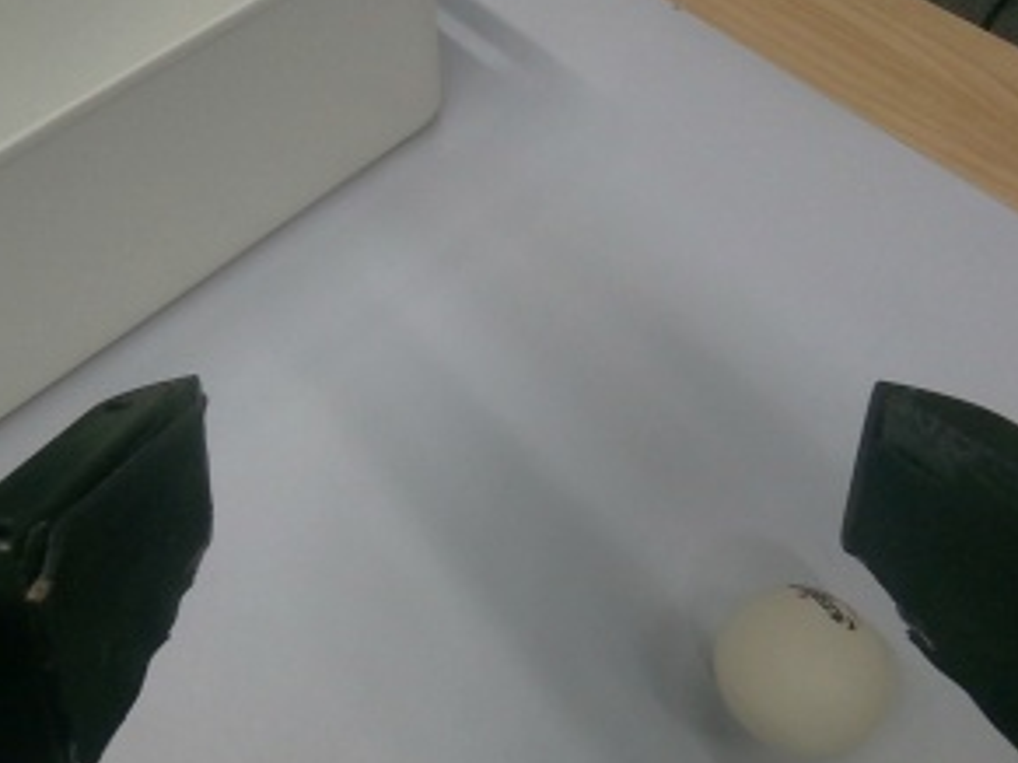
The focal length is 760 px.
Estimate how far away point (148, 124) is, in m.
0.218
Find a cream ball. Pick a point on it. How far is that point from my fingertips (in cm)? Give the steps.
Where the fingertips would meet: at (510, 421), depth ≈ 11.2 cm
Cream ball: at (802, 670), depth ≈ 17.5 cm
Forward = object depth − fingertip depth = 17.5 − 11.2 = 6.3 cm
Right of the fingertips ≈ 7.3 cm
Down from the fingertips ≈ 6.1 cm
Straight-line distance = √(forward² + right² + down²) = √(6.3² + 7.3² + 6.1²) = 11.4 cm
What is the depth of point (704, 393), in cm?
24.8
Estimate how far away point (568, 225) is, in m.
0.283
